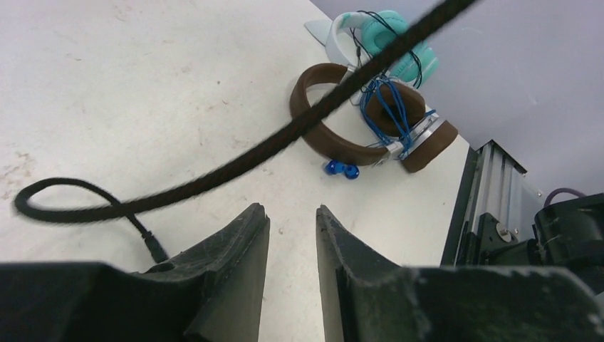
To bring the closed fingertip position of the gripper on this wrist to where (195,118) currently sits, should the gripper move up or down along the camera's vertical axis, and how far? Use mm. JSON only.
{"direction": "up", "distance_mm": 74}

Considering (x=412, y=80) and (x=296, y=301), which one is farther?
(x=412, y=80)

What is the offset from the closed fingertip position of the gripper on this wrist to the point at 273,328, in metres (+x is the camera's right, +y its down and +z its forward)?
(-0.016, 0.105, 0.095)

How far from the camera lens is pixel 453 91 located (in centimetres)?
58.6

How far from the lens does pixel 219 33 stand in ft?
1.298

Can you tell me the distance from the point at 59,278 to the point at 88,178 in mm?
247

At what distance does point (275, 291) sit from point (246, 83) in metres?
0.241

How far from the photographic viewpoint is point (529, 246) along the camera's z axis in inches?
13.93

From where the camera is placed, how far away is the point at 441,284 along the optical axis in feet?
0.105

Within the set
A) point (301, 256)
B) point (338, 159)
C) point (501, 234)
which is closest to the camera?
point (301, 256)

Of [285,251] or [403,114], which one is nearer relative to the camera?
[285,251]

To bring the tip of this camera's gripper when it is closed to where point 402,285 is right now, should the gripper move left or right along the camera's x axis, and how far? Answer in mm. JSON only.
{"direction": "right", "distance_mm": 16}

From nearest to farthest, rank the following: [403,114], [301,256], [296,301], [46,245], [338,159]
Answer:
1. [46,245]
2. [296,301]
3. [301,256]
4. [338,159]
5. [403,114]

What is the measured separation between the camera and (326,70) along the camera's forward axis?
0.407 meters

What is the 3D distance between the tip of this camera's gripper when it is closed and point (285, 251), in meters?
0.145

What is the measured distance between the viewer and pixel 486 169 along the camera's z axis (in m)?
0.548

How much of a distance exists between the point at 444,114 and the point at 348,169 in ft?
1.194

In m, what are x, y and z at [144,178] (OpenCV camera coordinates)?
(-0.130, 0.003, 0.257)

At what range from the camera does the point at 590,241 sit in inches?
11.31

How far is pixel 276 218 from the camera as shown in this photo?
29.7 centimetres

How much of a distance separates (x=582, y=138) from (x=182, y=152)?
0.647 m

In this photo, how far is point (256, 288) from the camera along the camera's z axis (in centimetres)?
12.1

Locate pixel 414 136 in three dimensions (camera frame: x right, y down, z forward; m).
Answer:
(0.148, -0.050, 0.399)

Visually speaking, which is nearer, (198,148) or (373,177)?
(198,148)

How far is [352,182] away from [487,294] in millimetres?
342

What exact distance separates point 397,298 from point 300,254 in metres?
0.263

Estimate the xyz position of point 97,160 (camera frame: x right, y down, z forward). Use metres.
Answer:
(-0.164, -0.011, 0.247)
